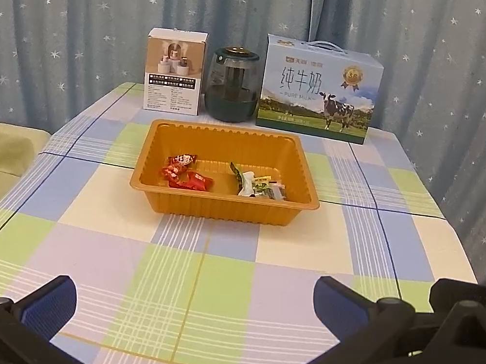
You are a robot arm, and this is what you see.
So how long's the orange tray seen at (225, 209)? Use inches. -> About 11.0 in.
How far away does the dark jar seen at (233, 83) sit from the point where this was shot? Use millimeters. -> About 809 mm.
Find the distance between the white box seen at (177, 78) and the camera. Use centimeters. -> About 82.6 cm.
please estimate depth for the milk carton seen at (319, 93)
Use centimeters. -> About 78.6 cm.
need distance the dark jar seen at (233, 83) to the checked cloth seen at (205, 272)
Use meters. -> About 0.495 m.
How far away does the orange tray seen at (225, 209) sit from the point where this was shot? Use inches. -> About 21.3 in.
